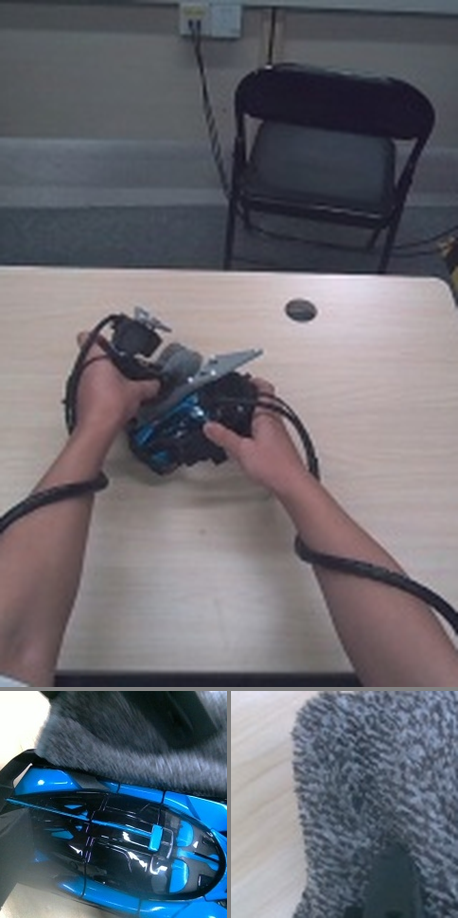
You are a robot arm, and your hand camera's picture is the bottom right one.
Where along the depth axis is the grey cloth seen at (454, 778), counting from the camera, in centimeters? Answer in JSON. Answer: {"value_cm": 8.0}
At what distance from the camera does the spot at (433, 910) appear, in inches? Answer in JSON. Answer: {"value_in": 3.0}
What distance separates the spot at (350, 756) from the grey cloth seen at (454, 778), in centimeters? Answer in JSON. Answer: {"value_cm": 2.0}
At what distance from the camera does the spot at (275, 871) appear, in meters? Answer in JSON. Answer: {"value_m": 0.146}
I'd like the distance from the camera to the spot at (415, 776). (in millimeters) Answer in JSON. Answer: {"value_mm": 81}
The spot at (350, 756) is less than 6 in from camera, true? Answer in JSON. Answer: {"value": true}
